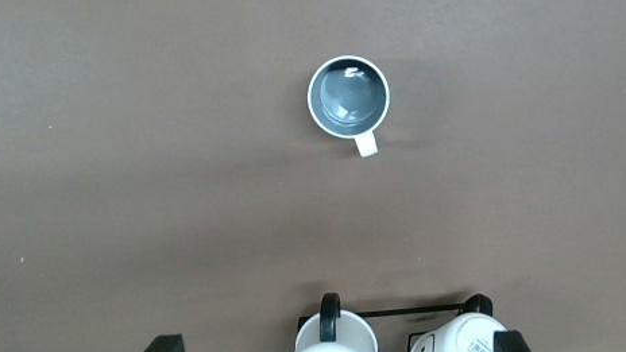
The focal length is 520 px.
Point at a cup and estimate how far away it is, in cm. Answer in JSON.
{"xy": [348, 89], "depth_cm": 59.5}
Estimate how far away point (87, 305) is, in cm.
65.9
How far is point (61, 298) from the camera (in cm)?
65.8
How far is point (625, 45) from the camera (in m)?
0.60
